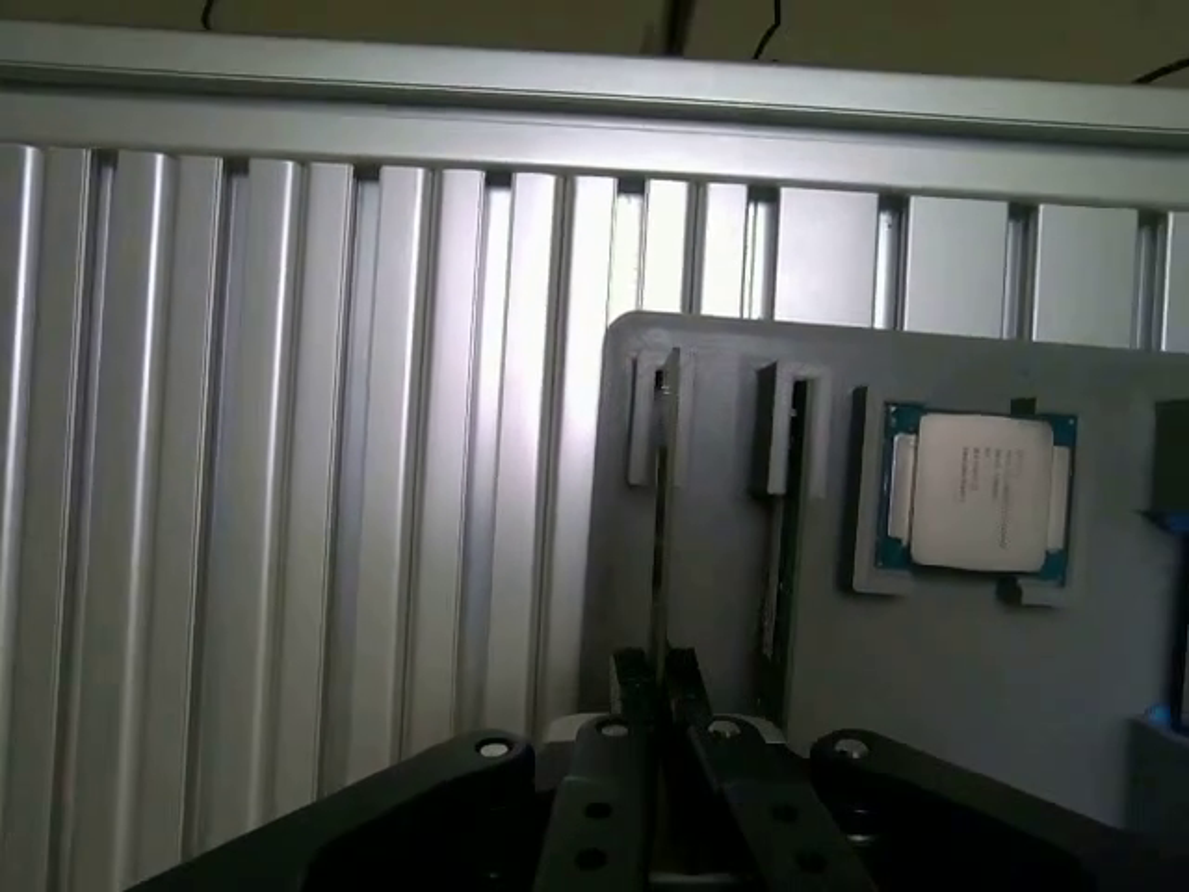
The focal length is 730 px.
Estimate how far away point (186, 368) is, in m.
0.219
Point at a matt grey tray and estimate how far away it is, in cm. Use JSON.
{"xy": [931, 725], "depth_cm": 21.1}
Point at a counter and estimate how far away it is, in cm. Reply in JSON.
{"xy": [281, 484], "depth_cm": 21.9}
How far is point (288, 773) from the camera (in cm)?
21.8
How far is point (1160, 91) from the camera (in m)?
0.218
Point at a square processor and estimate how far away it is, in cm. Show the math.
Pixel: (974, 489)
Edges: (882, 484), (1067, 499)
Span in the image = √((1067 − 882)² + (499 − 484)²) = 186 px
Actual span ≈ 5.2 cm
Distance from the camera = focal length × actual span ÷ span in the image = 730 × 5.2 ÷ 186 = 20.4 cm
